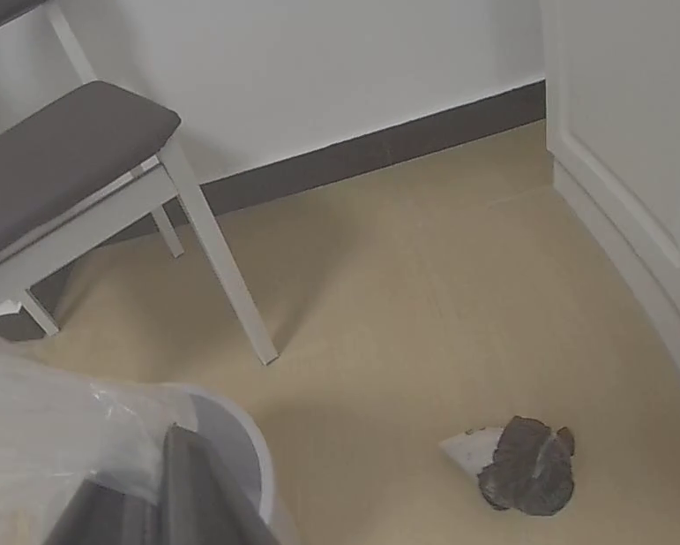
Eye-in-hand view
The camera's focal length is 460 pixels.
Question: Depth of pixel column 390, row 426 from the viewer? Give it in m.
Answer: Approx. 0.634 m.

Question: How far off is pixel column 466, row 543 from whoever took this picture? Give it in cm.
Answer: Approx. 51.7 cm.

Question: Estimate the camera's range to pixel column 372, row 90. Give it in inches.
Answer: Approx. 35.4 in.

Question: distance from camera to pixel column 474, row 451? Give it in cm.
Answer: Approx. 54.2 cm.

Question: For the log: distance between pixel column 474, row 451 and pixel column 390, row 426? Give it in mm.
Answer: Approx. 127 mm.

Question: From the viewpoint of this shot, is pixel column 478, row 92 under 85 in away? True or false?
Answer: True.

